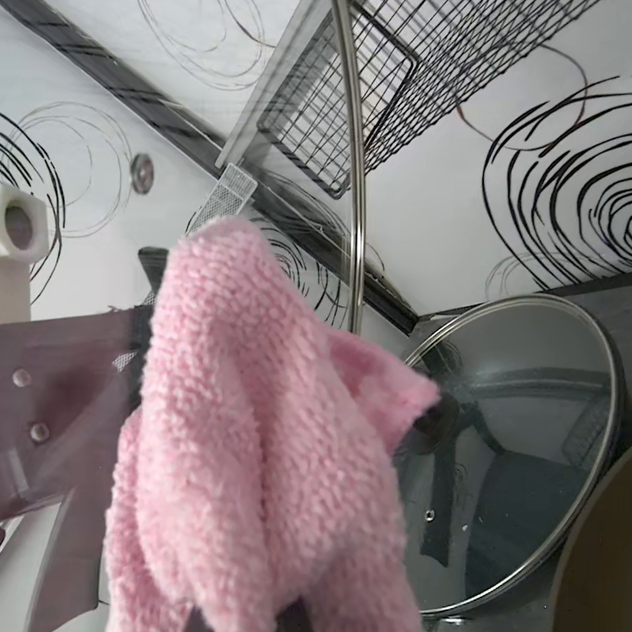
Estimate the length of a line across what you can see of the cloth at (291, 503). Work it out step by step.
Actual size: about 5.3 cm
Endpoints: (113, 499), (401, 507)
Size in the image = sqrt((401 - 113)^2 + (507 - 499)^2) = 288 px
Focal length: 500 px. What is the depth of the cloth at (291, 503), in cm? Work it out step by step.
Depth = focal length * actual size / size in the image = 500 * 5.3 / 288 = 9.2 cm
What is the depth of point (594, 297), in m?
0.544
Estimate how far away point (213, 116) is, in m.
0.778
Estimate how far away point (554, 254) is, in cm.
60.6
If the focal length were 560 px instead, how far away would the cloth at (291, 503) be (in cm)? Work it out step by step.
Depth = focal length * actual size / size in the image = 560 * 5.3 / 288 = 10.3 cm
